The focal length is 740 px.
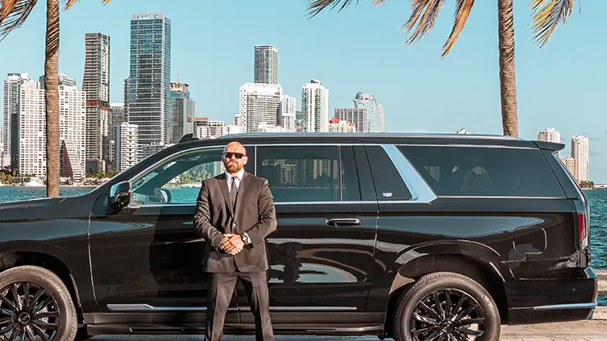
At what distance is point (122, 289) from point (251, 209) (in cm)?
132

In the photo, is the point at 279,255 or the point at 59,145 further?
the point at 59,145

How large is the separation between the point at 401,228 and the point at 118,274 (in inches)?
91.2

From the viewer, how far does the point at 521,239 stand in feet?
19.9

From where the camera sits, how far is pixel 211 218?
5647mm

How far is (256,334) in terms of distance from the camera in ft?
18.9

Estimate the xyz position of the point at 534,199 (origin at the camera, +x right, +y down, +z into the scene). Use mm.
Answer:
(1869, 236, 6151)

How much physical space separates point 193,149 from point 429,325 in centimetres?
241

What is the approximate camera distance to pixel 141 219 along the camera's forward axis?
5965 millimetres

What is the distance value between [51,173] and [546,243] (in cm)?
709

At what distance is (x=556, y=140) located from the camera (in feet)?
21.3

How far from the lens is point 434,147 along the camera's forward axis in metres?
6.30

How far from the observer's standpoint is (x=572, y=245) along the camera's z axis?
609cm

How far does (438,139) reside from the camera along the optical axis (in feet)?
20.8

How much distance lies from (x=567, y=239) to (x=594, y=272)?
79 centimetres

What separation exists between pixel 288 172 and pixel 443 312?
169cm

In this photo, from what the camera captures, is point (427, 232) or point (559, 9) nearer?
point (427, 232)

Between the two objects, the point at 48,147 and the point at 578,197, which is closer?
the point at 578,197

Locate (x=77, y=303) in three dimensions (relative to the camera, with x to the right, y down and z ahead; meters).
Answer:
(-1.86, 1.10, 6.05)

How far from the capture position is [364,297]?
6.01 m

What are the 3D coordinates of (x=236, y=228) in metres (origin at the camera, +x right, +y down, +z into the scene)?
(-0.51, 0.44, 5.60)
